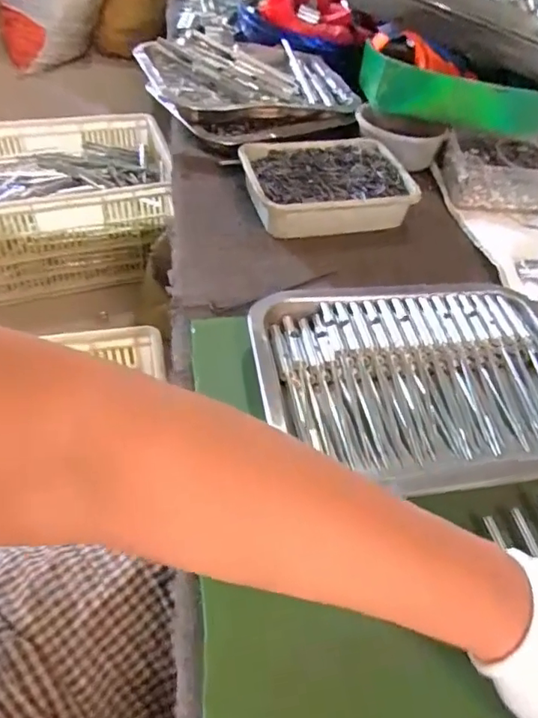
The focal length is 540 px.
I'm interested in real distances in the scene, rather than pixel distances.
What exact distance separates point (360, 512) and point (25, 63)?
6.778ft

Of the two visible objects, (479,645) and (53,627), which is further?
(53,627)

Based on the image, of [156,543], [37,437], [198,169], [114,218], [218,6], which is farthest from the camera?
[114,218]

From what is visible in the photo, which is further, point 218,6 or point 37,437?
point 218,6

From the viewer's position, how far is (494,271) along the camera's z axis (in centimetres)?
54.7

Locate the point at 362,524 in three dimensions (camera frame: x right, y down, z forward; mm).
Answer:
(44, 77, 259)

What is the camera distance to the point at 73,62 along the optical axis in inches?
70.05

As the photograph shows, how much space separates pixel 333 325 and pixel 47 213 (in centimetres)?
83.0

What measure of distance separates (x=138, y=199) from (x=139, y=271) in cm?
17.2

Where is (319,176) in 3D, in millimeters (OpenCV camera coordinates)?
(55, -196, 569)

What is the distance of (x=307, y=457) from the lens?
0.887 feet

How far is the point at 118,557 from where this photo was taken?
45.0 cm

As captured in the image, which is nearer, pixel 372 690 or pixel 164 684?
pixel 372 690

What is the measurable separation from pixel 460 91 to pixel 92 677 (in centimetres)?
68.7

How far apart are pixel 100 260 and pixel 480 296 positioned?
0.928m

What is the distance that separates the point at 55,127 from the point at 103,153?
0.112 meters

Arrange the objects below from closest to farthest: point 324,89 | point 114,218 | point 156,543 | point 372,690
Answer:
point 156,543 < point 372,690 < point 324,89 < point 114,218

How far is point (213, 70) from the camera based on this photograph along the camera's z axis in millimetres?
668

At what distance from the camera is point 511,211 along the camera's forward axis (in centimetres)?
61.1

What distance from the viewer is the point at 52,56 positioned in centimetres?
176.4

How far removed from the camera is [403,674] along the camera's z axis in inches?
11.61

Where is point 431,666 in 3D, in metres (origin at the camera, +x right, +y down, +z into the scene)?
(0.087, 0.161, 0.293)

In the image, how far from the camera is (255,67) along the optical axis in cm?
68.9
